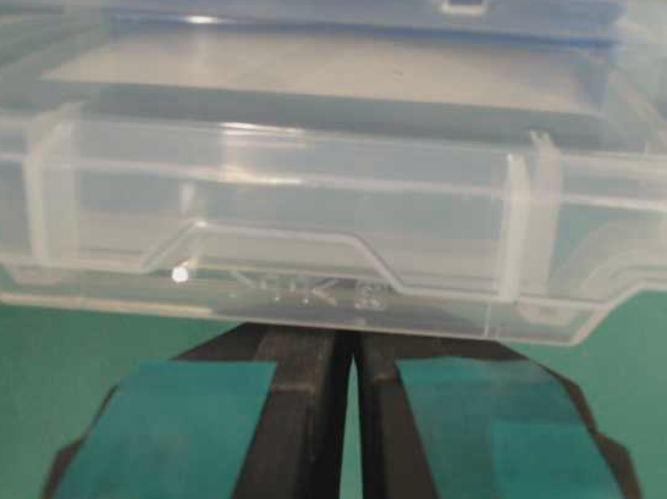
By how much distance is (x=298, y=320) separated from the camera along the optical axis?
111 millimetres

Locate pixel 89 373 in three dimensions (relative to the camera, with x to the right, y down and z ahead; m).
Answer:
(-0.094, 0.048, 0.300)

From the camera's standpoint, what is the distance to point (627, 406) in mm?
294

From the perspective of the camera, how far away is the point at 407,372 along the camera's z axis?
9.3 cm

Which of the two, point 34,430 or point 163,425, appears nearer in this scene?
point 163,425

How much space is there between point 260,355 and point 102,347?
0.696 feet

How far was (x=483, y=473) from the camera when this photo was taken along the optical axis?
0.235 ft

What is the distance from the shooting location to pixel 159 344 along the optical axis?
28.4 centimetres

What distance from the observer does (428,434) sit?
3.12 inches

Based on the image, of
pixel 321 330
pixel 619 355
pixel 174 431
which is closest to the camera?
pixel 174 431

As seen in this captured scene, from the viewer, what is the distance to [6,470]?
1.048 feet

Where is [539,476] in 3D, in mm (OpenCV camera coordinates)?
(19, 21, 70)

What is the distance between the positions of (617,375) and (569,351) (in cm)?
2.1

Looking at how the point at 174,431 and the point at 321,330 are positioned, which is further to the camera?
the point at 321,330

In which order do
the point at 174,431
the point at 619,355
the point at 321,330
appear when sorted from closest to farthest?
the point at 174,431
the point at 321,330
the point at 619,355

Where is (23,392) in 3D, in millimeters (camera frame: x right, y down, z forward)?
(-122, 56, 306)

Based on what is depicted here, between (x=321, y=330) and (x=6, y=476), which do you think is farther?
(x=6, y=476)

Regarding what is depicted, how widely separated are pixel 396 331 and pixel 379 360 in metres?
0.011

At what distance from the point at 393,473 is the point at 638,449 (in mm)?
259

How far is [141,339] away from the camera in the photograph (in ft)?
0.940

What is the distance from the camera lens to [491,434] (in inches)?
3.08

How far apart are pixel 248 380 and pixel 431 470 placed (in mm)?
25
